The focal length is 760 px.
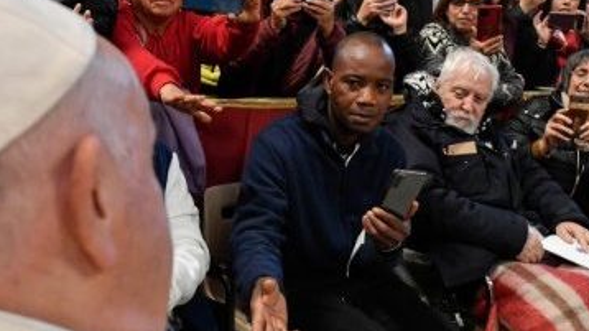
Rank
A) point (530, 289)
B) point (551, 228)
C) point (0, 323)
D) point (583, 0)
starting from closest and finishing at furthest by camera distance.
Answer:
point (0, 323)
point (530, 289)
point (551, 228)
point (583, 0)

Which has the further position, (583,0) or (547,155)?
(583,0)

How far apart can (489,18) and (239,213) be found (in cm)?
198

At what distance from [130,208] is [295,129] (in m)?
2.25

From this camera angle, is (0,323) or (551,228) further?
(551,228)

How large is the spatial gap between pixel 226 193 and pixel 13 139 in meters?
2.47

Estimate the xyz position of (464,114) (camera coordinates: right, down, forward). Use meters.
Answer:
(0.75, -0.23, 3.41)

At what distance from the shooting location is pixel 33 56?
2.40ft

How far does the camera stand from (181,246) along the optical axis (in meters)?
2.50

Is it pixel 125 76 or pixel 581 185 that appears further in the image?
pixel 581 185

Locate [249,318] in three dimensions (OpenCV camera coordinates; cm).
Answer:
(-17, 56, 280)

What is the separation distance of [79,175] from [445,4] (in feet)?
12.4

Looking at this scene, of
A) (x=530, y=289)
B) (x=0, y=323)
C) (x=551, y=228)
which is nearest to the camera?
(x=0, y=323)

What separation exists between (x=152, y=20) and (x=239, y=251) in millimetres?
1052

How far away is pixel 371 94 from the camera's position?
2973mm

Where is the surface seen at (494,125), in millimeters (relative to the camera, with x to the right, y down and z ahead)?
(946, -188, 3682)

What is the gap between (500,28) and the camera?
166 inches

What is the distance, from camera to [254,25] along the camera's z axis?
337 cm

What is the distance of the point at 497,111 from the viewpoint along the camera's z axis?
4047 mm

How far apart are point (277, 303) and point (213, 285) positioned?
616 mm

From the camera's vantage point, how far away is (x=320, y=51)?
150 inches

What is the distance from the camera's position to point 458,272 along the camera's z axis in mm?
3213

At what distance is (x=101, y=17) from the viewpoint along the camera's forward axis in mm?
2901
